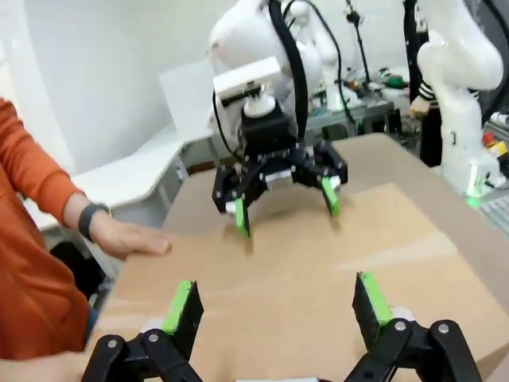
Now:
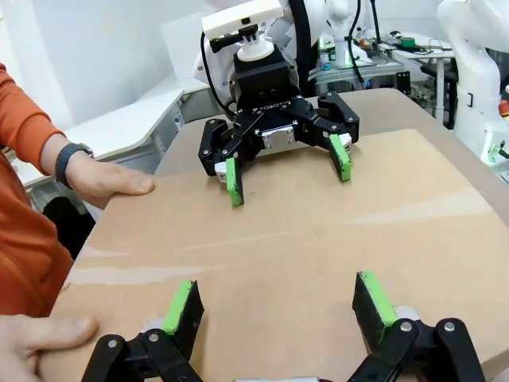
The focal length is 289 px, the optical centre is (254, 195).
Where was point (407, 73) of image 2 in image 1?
[397, 111]
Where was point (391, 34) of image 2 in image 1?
[380, 72]
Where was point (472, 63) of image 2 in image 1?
[453, 103]
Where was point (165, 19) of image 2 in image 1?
[162, 67]
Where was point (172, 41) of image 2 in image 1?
[170, 91]
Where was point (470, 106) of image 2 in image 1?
[454, 144]
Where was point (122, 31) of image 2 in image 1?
[121, 80]
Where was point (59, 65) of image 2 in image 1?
[62, 114]
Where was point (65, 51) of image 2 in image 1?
[68, 100]
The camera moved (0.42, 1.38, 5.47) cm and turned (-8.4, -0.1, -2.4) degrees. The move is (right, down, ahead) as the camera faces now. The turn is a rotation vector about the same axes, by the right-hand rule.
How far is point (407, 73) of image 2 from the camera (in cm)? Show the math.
Same point in image 1: (397, 111)
Lens distortion: too large to triangulate
Depth by eye ≈ 139.2 cm
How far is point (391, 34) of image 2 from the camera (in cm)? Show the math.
Same point in image 1: (380, 72)
Lens distortion: too large to triangulate
Depth by eye ≈ 182.0 cm
